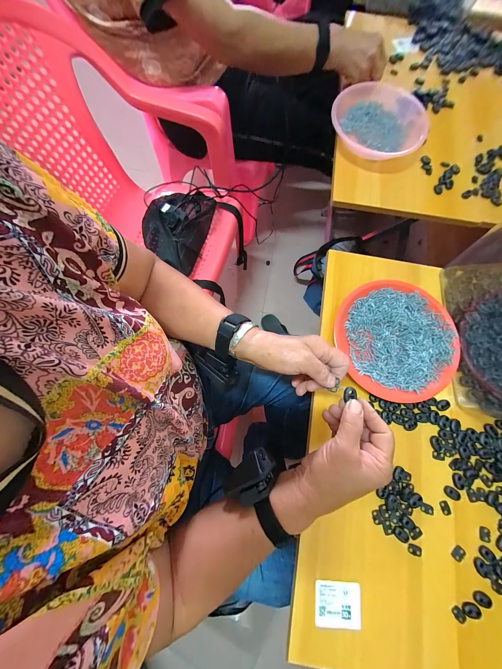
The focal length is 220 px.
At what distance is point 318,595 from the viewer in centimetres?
29.2

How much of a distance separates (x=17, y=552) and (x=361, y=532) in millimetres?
380

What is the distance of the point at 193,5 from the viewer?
1.231ft

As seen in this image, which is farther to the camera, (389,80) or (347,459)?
(389,80)

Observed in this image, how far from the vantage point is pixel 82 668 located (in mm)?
137

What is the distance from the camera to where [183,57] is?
467 mm

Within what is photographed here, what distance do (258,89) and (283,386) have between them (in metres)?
0.772

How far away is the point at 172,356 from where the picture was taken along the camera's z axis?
266mm

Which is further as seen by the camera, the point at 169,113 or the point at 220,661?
the point at 220,661

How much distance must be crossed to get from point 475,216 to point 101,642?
0.759 meters

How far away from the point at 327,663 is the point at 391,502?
0.208 metres

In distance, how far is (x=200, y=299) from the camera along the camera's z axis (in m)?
0.304

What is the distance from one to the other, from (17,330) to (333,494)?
29.4 centimetres

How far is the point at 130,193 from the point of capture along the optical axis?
0.619 m

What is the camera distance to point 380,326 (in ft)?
1.206

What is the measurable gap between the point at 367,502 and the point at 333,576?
0.105 metres

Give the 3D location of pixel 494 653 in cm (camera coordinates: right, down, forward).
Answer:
(31.5, 41.3, 28.5)

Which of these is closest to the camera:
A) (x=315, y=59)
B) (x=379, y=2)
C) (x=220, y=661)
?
(x=315, y=59)

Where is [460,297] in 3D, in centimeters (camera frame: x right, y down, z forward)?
(36.3, -6.4, 38.1)

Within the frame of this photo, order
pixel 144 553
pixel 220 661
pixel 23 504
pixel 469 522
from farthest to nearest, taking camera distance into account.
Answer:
pixel 220 661, pixel 469 522, pixel 144 553, pixel 23 504

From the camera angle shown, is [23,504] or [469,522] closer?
[23,504]

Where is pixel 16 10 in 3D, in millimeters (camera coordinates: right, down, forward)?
(-381, -527, 357)

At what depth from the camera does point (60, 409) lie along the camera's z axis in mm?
159
